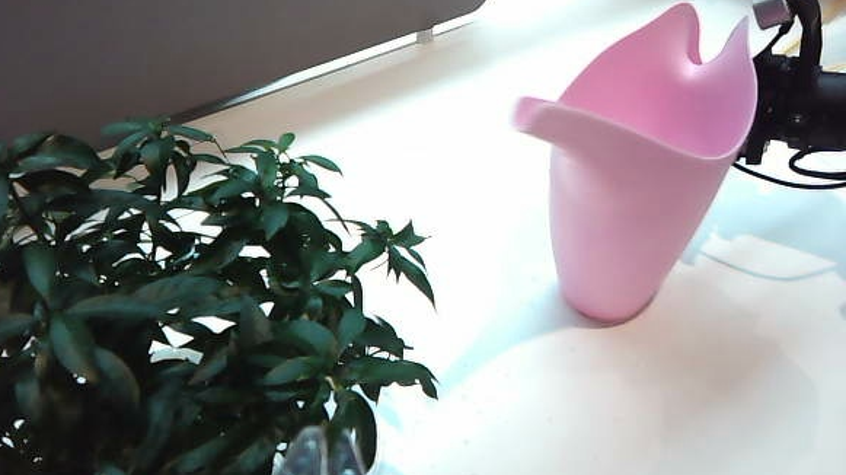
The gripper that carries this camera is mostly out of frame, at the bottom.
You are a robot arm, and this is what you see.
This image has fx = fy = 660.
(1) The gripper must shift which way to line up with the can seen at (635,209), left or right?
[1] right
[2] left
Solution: [1]
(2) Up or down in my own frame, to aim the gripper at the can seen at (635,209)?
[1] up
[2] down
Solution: [2]
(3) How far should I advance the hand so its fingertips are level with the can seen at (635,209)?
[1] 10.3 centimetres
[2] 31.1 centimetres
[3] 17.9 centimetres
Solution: [2]
